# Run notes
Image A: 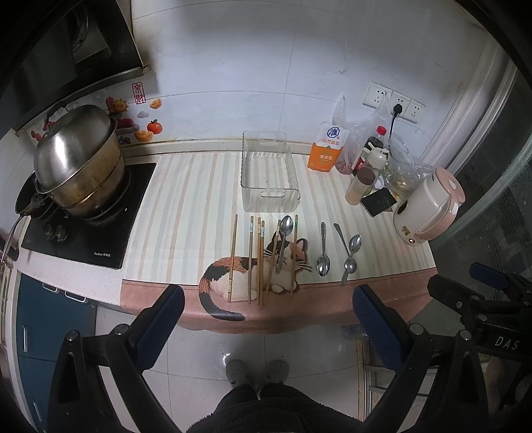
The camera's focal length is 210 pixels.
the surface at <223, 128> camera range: 63.6cm.
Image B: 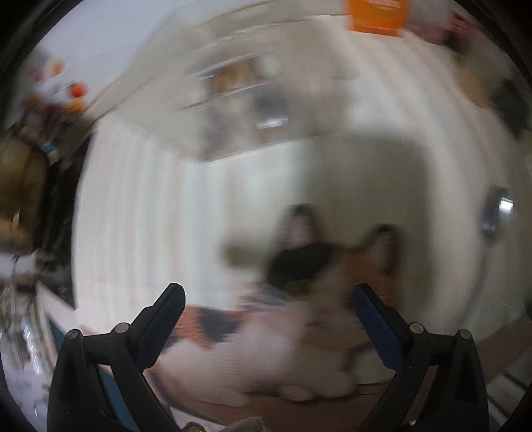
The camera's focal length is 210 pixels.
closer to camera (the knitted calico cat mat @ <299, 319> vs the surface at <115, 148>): The knitted calico cat mat @ <299, 319>.
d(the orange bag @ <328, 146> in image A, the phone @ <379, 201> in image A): 26.5cm.
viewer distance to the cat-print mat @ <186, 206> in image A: 56.4cm.
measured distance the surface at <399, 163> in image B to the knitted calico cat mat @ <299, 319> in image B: 14.0cm.
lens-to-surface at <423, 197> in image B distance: 11.9cm.
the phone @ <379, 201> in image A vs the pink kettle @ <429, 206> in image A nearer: The pink kettle.
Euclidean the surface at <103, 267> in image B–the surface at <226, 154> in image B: 22.9cm.
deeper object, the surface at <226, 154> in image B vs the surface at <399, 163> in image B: The surface at <226, 154> in image B.
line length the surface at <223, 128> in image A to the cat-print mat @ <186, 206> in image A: 30.0cm.
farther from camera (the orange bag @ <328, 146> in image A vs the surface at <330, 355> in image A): The surface at <330, 355> in image A.
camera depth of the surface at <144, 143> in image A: 63.4cm.
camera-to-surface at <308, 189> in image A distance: 64.3cm.
